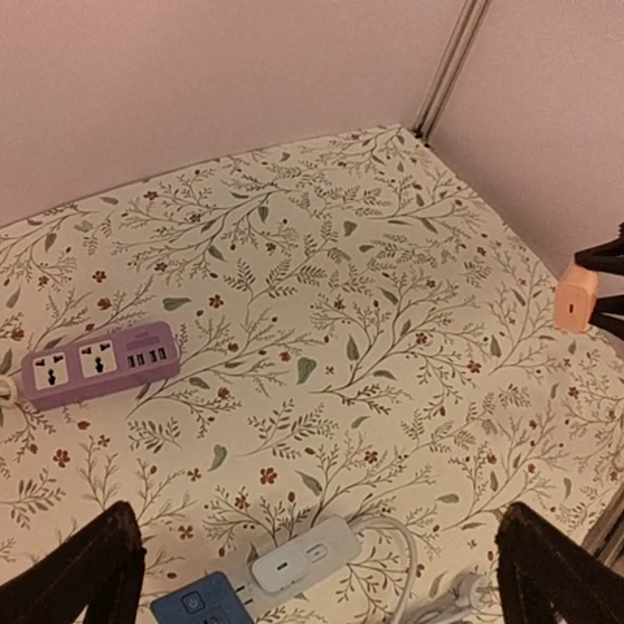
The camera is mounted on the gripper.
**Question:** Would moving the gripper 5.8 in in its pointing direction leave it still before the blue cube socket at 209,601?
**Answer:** no

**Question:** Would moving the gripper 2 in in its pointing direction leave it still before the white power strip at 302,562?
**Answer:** yes

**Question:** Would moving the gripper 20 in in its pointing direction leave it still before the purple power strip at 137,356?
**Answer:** no

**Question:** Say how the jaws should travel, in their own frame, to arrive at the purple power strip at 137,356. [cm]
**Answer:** left 17.3, then down 12.3, then forward 27.8

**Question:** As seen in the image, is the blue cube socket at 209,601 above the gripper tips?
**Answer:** no

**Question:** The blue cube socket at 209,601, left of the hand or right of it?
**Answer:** left

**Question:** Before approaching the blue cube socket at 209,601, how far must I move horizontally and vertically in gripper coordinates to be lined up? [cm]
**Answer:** left 7.4, then down 19.9

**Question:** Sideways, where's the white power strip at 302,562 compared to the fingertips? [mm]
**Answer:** left 12

